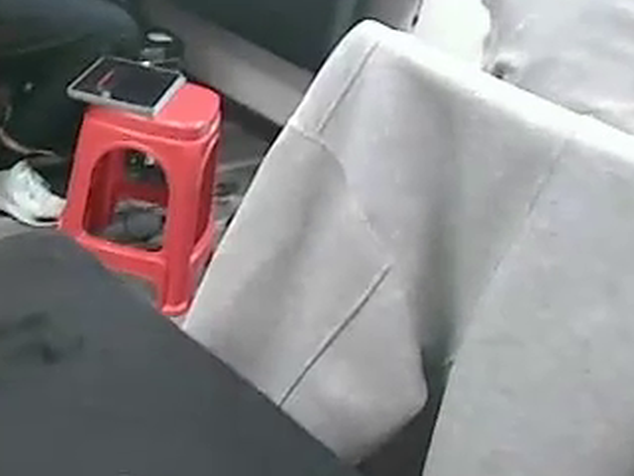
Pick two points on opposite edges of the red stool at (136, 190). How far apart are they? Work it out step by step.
Real size ≈ 31.8 cm
Endpoints: (72, 176), (213, 207)
Apparent size = √((213 − 72)² + (207 − 176)²) = 144 px
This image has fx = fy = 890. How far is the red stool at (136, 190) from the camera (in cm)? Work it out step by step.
Distance = focal length × real size ÷ apparent size = 890 × 31.8 ÷ 144 = 196.5 cm
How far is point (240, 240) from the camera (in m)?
0.801
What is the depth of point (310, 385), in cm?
79.5
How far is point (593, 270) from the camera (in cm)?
60.4
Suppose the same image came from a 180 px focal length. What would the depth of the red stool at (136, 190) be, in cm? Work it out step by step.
Distance = focal length × real size ÷ apparent size = 180 × 31.8 ÷ 144 = 39.8 cm
